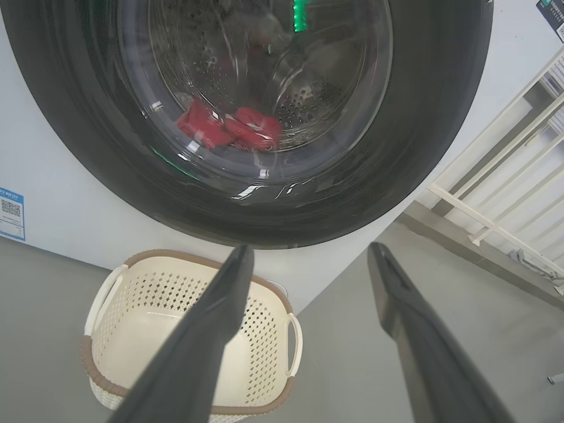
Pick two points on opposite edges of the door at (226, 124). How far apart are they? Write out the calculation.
True span ≈ 46.9 cm
Endpoints: (50, 124), (461, 124)
Span in pixels = 461 − 50 = 411 px
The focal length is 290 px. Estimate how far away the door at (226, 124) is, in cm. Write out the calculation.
Distance = focal length × true span / span in pixels = 290 × 46.9 / 411 = 33.1 cm
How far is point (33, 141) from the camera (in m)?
0.353
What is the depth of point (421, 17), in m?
0.276
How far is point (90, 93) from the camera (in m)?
0.303
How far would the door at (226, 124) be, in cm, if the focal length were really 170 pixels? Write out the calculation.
Distance = focal length × true span / span in pixels = 170 × 46.9 / 411 = 19.4 cm
